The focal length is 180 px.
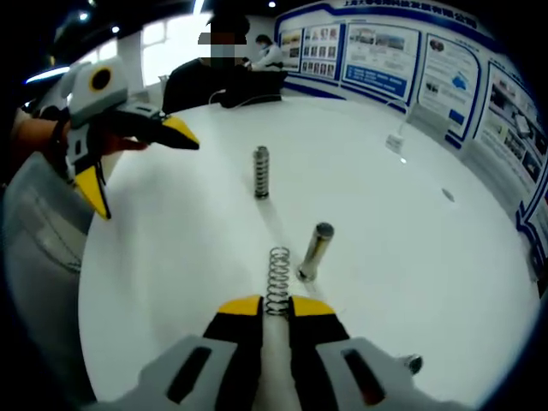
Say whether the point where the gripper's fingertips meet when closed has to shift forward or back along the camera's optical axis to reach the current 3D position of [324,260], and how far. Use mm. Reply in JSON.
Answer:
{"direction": "forward", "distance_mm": 19}

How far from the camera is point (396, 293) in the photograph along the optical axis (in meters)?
0.121

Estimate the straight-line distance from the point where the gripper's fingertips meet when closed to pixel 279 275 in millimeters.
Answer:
15

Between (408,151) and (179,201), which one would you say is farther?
(408,151)

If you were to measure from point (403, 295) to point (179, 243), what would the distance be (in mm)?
209

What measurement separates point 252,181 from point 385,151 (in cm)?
29.9

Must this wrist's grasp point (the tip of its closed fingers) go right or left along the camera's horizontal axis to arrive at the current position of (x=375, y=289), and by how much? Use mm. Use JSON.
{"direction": "right", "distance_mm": 79}

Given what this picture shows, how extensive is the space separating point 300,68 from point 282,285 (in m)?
3.861

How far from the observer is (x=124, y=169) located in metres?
0.239

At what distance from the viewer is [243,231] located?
6.41 inches

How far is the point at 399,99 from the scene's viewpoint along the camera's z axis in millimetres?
1434

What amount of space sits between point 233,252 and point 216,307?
0.050 meters

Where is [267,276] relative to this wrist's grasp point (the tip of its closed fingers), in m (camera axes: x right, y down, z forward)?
(-0.011, -0.012, 0.007)

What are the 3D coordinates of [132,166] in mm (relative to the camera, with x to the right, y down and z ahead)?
(-266, -84, 245)

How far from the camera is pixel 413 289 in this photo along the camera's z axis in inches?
4.75

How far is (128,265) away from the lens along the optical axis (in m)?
0.123

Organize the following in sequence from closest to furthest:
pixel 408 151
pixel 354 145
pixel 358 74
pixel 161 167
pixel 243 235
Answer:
pixel 243 235, pixel 161 167, pixel 354 145, pixel 408 151, pixel 358 74

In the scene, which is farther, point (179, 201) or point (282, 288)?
point (179, 201)

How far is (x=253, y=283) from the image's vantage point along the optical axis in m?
0.128

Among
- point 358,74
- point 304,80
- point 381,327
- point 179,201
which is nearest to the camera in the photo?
point 381,327

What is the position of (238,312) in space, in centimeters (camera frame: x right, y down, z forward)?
(-1.9, 4.9, 7.7)

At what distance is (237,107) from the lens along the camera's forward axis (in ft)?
1.615

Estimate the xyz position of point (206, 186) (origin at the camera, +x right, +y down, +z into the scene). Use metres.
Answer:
(-0.085, -0.031, 0.206)

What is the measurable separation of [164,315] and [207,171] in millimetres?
185

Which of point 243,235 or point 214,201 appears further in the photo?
point 214,201

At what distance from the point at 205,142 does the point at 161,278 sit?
0.257m

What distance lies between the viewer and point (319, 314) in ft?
0.254
